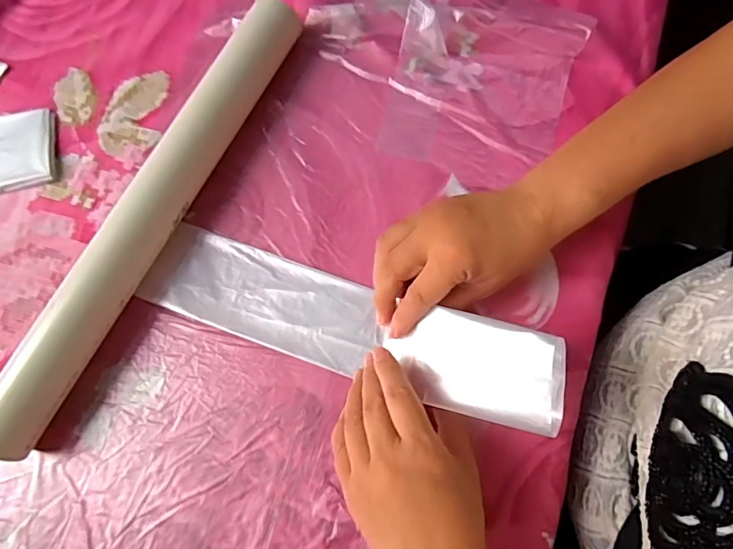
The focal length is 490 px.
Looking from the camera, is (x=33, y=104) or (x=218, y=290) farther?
(x=33, y=104)

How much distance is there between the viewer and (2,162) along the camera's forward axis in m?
0.400

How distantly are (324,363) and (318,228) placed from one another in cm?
9.8

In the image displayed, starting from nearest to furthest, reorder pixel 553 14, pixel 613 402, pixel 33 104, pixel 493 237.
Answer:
pixel 493 237, pixel 613 402, pixel 553 14, pixel 33 104

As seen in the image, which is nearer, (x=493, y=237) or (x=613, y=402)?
(x=493, y=237)

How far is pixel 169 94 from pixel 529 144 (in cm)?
28.7

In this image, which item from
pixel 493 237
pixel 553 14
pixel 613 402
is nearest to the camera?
pixel 493 237

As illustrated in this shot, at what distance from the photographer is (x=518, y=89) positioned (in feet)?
1.247

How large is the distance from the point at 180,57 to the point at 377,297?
26.7cm

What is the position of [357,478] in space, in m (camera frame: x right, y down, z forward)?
(-0.005, 0.114, 0.276)

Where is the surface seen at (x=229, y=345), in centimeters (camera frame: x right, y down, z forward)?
(-9.4, 5.0, 35.0)

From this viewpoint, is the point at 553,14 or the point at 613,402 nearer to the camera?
the point at 613,402

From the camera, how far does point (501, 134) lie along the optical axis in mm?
371

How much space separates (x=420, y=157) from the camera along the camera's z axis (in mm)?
371

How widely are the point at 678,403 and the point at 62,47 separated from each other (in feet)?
1.697

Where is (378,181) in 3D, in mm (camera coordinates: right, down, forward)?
(9, -70, 371)

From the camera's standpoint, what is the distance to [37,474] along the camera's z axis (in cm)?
34.2

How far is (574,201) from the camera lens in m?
0.300

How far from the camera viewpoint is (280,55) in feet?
1.254

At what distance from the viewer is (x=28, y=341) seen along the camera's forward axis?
0.331m

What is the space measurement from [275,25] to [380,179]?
139 mm

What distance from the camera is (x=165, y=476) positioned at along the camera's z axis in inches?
13.14

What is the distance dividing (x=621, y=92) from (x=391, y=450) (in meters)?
0.319
